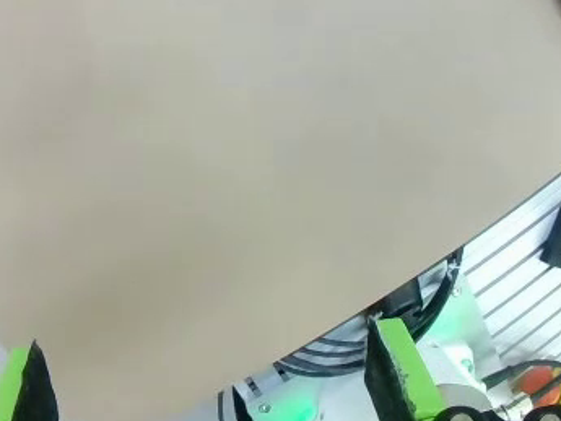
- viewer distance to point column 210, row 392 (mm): 372
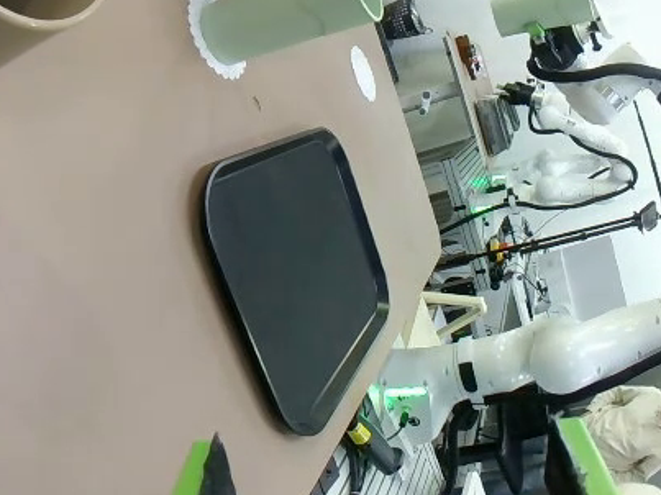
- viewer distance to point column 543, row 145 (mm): 2743
